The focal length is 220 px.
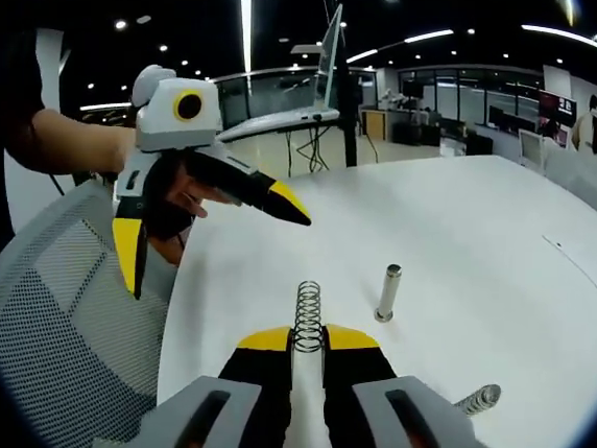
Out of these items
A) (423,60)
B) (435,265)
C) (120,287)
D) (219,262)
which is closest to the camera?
(120,287)

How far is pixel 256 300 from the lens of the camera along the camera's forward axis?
0.216 m

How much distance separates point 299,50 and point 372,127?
2.590 metres

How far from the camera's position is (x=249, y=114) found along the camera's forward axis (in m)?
4.924

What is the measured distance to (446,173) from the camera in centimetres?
49.2

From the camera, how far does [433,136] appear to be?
4.065m

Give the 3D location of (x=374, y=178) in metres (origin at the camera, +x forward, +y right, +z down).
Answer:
(0.491, 0.177, -0.108)

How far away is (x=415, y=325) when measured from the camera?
0.534 feet

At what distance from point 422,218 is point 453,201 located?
4.72 inches

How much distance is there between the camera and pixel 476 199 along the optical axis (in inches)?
13.77

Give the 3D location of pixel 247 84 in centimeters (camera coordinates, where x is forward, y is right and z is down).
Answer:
(462.0, -125.7, -349.1)

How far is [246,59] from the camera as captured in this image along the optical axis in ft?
13.692

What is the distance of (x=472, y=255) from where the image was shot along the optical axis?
222 mm

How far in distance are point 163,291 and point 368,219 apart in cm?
30.7

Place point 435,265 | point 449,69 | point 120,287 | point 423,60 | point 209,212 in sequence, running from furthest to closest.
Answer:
point 423,60 → point 449,69 → point 209,212 → point 435,265 → point 120,287

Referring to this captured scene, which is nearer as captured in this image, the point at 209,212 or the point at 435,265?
the point at 435,265

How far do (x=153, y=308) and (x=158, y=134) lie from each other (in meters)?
0.188

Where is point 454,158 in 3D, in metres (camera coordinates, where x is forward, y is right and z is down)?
(0.642, 0.573, -0.247)

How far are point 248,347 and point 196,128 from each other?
17.2 centimetres

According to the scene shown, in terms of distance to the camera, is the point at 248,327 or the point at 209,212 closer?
the point at 248,327

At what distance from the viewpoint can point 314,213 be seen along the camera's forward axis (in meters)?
0.367

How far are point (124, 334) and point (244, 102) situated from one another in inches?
226.69

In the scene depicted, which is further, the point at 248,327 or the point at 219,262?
the point at 219,262
